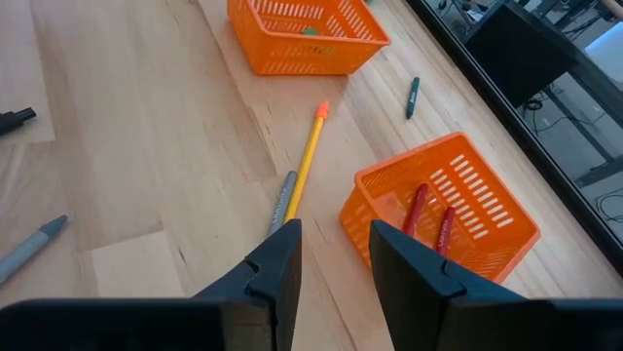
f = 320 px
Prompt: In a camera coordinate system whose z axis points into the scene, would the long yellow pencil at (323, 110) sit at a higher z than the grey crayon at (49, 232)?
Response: yes

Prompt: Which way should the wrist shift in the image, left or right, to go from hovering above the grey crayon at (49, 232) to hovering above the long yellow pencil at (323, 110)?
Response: right

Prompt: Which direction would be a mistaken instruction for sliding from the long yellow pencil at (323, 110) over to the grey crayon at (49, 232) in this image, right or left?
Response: right

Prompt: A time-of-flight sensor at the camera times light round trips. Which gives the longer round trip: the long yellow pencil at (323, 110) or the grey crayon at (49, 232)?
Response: the long yellow pencil

